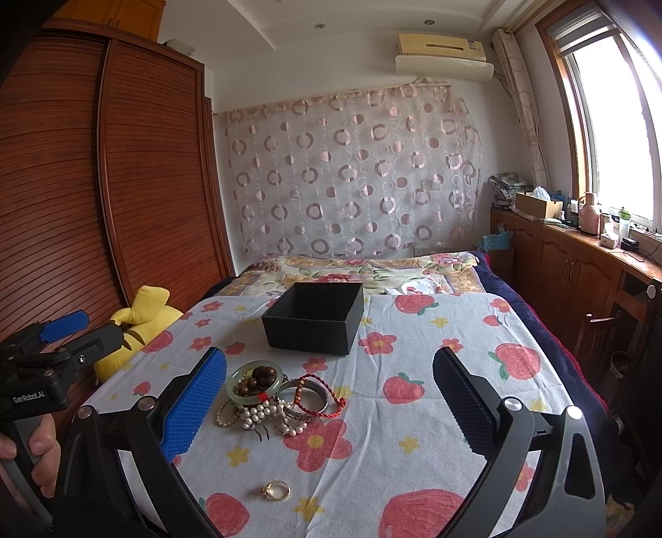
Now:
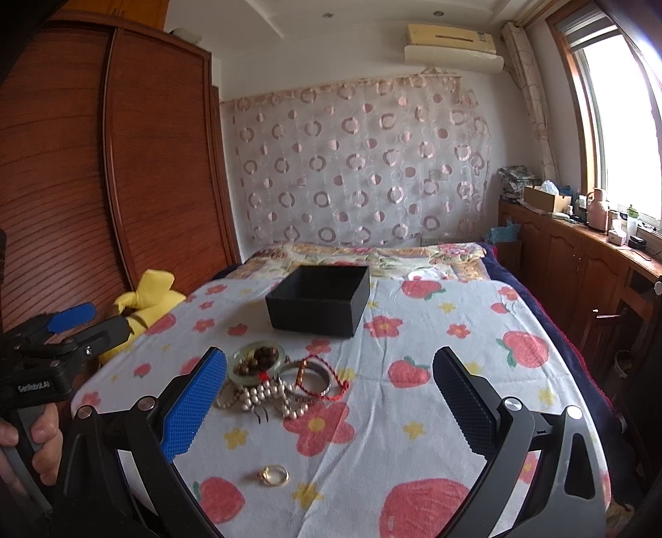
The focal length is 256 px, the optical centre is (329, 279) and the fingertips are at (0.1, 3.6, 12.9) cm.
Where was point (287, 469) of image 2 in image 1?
[289, 484]
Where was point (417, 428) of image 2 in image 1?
[412, 442]
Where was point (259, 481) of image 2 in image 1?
[262, 496]
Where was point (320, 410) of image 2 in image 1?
[318, 427]
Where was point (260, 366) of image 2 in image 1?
[259, 385]
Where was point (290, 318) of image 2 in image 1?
[286, 336]
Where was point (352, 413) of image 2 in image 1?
[349, 429]
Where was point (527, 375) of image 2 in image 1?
[519, 387]
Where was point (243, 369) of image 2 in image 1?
[242, 389]
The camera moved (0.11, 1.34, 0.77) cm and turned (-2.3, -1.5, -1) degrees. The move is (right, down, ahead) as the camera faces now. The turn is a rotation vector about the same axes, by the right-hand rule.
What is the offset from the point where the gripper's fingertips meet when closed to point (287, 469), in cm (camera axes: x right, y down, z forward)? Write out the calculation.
In image 1: (289, 484)
Lens distortion: too large to triangulate
Depth by eye ≈ 17.3 cm
Right of the camera ≈ -3.7 cm
Down from the camera ≈ 16.4 cm
Offset = (right, down, depth) − fingertips = (-3.7, 16.4, 17.3) − (0.1, 3.6, 12.9) = (-3.8, 12.8, 4.4) cm
Would closing now pinch that exact spot? no
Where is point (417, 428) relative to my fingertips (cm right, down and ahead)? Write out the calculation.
In image 1: (412, 442)
Lens distortion: too large to triangulate
Depth by eye ≈ 19.8 cm
Right of the camera ≈ 8.2 cm
Down from the camera ≈ 13.8 cm
Offset = (right, down, depth) − fingertips = (8.2, 13.8, 19.8) − (0.1, 3.6, 12.9) = (8.1, 10.2, 6.9) cm
Would closing now pinch that exact spot? no
